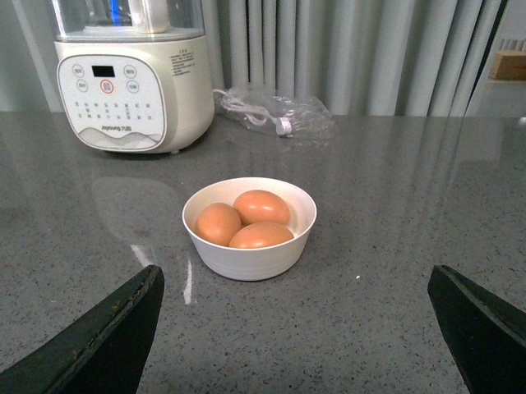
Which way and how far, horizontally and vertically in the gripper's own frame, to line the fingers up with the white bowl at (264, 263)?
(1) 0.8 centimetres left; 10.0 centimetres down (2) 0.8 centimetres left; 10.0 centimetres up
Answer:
(1) 0.8 centimetres left; 10.0 centimetres down
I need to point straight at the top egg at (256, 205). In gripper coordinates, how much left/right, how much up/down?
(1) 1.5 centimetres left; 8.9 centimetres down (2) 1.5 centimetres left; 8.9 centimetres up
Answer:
(1) 1.5 centimetres left; 8.9 centimetres down
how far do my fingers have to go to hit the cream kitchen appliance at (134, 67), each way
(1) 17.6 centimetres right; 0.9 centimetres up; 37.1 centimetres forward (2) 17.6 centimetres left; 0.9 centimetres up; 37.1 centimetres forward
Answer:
(2) 17.6 centimetres left; 0.9 centimetres up; 37.1 centimetres forward
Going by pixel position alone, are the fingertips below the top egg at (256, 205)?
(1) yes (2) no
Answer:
(1) yes
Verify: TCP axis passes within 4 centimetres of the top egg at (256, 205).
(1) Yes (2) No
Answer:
(2) No
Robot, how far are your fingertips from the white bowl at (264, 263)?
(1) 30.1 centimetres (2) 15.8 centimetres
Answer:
(2) 15.8 centimetres
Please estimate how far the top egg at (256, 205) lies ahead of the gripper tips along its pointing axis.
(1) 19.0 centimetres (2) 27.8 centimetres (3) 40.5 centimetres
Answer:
(1) 19.0 centimetres
